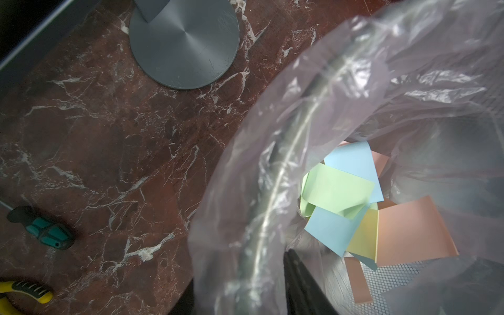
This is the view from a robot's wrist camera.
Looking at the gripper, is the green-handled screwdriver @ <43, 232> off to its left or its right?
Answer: left
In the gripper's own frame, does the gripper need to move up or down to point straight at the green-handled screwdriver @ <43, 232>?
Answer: down
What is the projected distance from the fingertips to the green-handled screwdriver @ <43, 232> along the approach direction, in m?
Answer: 0.130 meters
